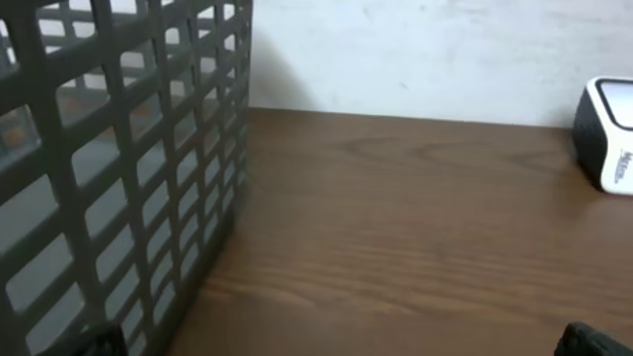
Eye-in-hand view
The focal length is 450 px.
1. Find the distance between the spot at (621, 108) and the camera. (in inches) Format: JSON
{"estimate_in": 18.2}
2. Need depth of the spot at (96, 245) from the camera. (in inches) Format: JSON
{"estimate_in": 7.1}
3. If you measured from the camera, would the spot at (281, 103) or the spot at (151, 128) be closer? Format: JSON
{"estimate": "spot at (151, 128)"}
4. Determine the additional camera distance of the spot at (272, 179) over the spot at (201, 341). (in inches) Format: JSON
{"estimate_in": 7.1}
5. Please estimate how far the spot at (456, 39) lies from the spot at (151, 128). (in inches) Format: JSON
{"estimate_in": 18.2}
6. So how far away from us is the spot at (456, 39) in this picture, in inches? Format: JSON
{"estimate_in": 22.2}
